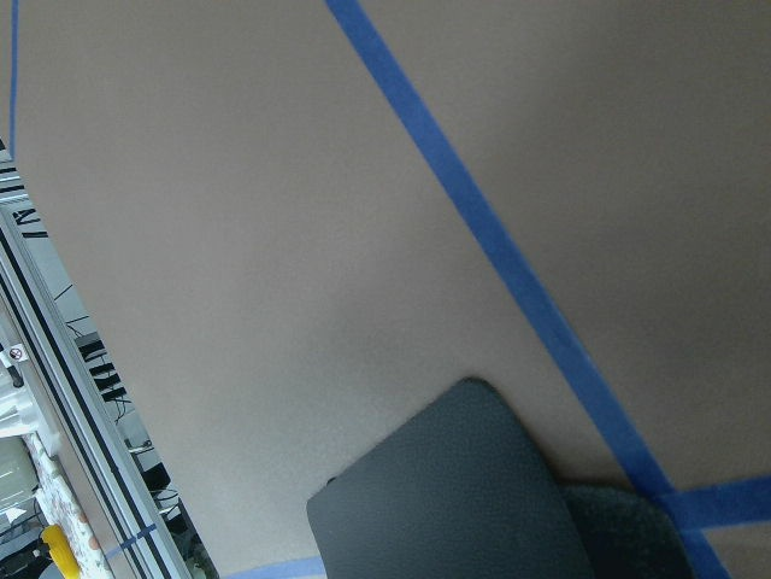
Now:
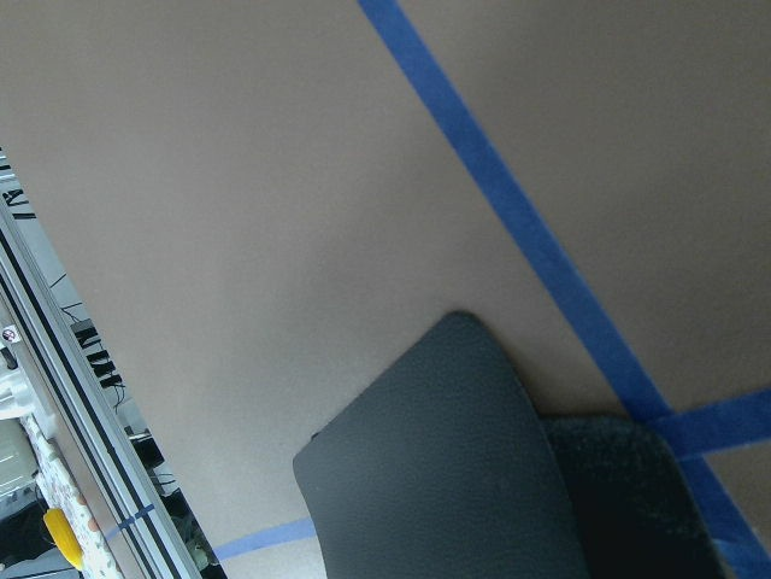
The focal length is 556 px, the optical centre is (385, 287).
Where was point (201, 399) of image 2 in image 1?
[215, 434]
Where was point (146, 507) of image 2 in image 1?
[148, 526]
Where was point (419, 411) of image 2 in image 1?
[434, 468]
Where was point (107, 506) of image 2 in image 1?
[109, 524]
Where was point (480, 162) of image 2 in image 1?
[497, 249]
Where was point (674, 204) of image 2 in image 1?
[676, 307]
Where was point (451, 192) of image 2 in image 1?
[469, 272]
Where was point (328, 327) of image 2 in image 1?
[346, 380]
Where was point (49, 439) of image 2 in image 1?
[52, 457]
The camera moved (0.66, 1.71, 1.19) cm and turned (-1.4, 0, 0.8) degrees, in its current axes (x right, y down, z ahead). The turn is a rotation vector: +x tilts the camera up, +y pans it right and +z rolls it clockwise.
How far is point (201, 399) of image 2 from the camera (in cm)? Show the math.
Match in image 1: (215, 434)
Lens distortion: small
Without the rotation = (215, 434) rotated by (1.4, 0, -0.8) degrees = (218, 422)
Parallax in y = 422 - 399 = 23 px
Pixels from centre = 422 - 287 = 135 px
Depth = (focal length * move down - pixels from centre * move ahead) / parallax = (556 * 1.71 - 135 * 1.19) / 23 = (950.76 - 160.65) / 23 = 790.11 / 23 = 34.4 cm
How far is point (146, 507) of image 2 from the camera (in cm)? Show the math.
Match in image 1: (148, 526)
Lens distortion: small
Without the rotation = (148, 526) rotated by (1.4, 0, -0.8) degrees = (154, 513)
Parallax in x = 154 - 146 = 8 px, too small to triangulate
Depth by eye ≈ 92.0 cm
